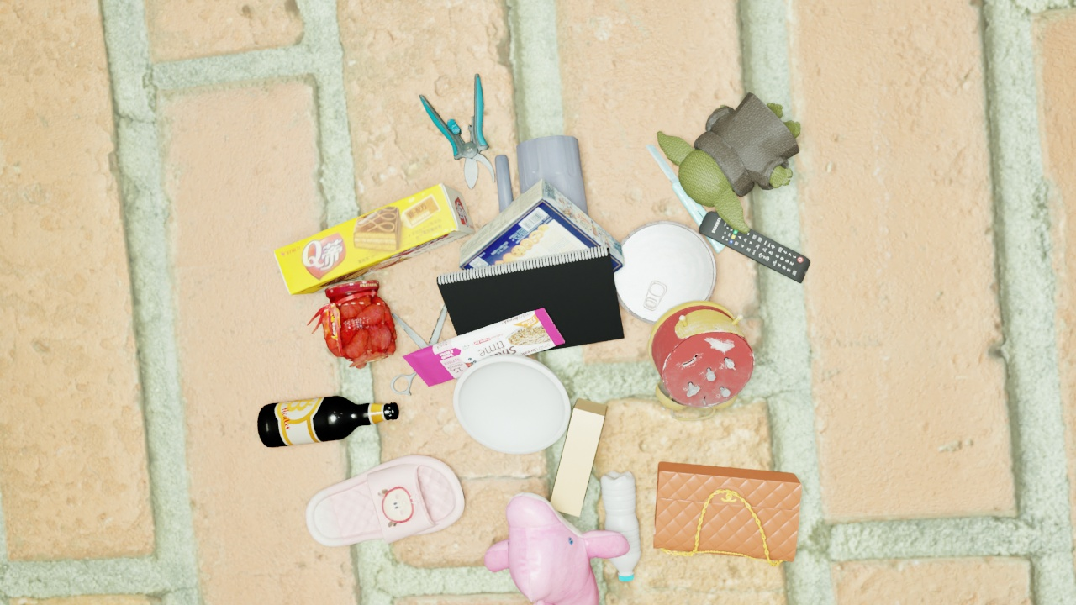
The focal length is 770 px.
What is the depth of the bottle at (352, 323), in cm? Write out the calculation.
Edges: (329, 287), (363, 367)
Actual size: about 11.2 cm
Size in the image = sqrt((363 - 329)^2 + (367 - 287)^2) = 87 px
Depth = focal length * actual size / size in the image = 770 * 11.2 / 87 = 99.1 cm
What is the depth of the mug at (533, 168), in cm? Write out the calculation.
Edges: (495, 173), (582, 173)
Actual size: about 11.0 cm
Size in the image = 582 - 495 = 87 px
Depth = focal length * actual size / size in the image = 770 * 11.0 / 87 = 97.4 cm
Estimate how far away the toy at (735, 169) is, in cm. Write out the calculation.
Edges: (657, 140), (800, 127)
Actual size: about 17.5 cm
Size in the image = sqrt((800 - 657)^2 + (140 - 127)^2) = 144 px
Depth = focal length * actual size / size in the image = 770 * 17.5 / 144 = 93.6 cm
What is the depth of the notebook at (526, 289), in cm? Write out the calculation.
Edges: (450, 319), (616, 291)
Actual size: about 20.7 cm
Size in the image = sqrt((616 - 450)^2 + (319 - 291)^2) = 168 px
Depth = focal length * actual size / size in the image = 770 * 20.7 / 168 = 94.9 cm
